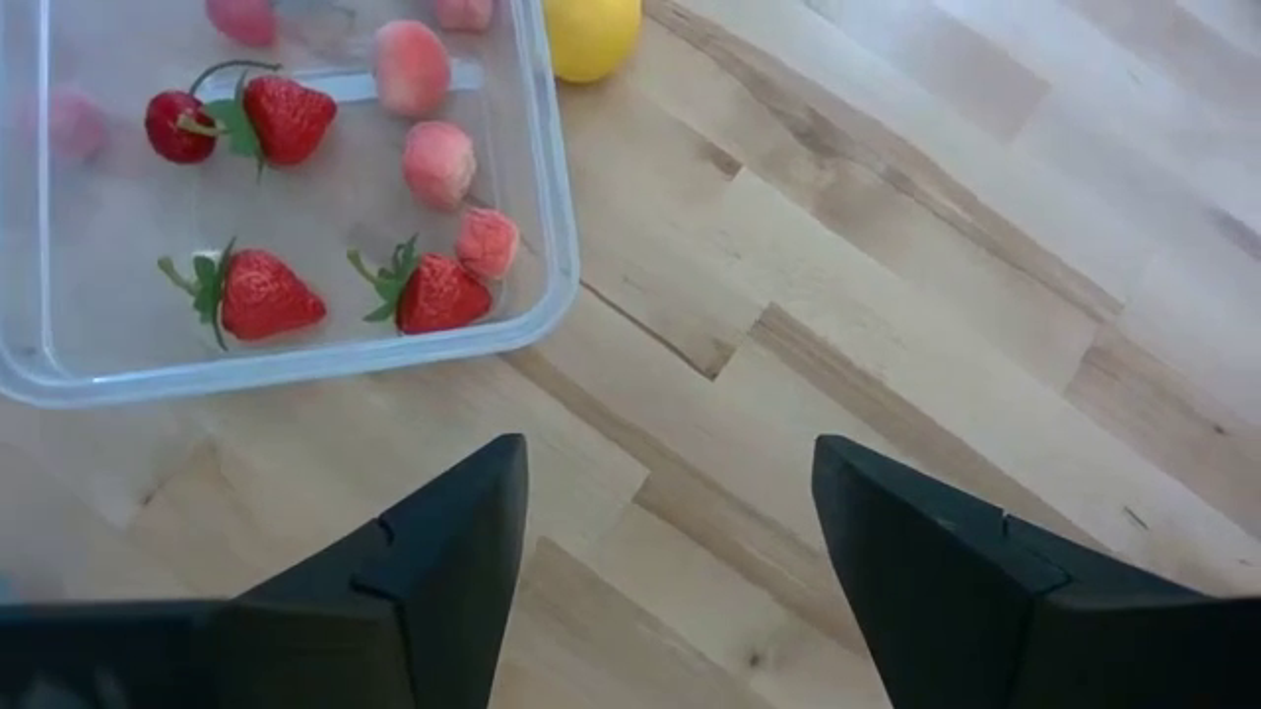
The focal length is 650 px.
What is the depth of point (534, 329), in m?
0.191
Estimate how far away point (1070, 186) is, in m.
0.299
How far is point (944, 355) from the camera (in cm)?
27.7
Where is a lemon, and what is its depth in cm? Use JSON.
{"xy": [594, 56], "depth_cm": 25.7}
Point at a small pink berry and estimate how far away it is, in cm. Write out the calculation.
Position in the image: (440, 160)
Opposite edges: (439, 123), (439, 209)
Size in the image = 209 - 123 = 86 px
True size: about 3.3 cm
Distance = focal length * true size / size in the image = 650 * 3.3 / 86 = 24.9 cm
